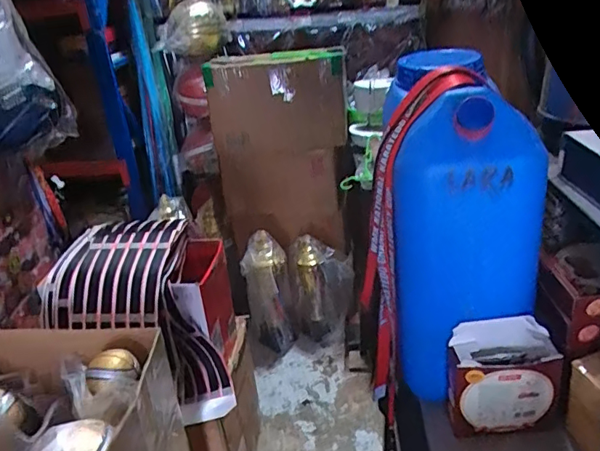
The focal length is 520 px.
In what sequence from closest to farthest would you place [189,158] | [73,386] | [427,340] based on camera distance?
[427,340]
[73,386]
[189,158]

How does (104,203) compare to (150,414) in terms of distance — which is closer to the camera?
(150,414)

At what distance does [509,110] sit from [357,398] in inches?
55.63

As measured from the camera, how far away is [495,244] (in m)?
0.604

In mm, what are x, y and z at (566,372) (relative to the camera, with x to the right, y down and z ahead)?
(328, 180, 634)

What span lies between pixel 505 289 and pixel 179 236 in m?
0.894

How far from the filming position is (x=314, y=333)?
205.6cm

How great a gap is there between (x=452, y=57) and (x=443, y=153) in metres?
0.265

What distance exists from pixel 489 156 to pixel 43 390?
966 millimetres

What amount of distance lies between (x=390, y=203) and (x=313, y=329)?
1459mm

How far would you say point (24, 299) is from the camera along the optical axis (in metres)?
1.499

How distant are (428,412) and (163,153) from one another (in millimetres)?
2137

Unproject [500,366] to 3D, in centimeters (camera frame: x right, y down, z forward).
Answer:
(24.0, 16.9, 61.8)

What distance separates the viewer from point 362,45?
101.26 inches

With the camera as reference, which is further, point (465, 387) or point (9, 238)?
point (9, 238)

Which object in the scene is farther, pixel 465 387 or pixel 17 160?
pixel 17 160

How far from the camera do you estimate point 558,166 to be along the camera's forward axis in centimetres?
69.0

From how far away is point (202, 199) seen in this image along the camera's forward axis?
2353 millimetres

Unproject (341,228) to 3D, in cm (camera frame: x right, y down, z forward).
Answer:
(16.1, 1.0, 202.6)

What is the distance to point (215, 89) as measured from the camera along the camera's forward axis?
6.294 ft

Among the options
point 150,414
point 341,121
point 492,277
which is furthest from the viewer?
point 341,121

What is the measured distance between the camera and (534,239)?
0.613 m
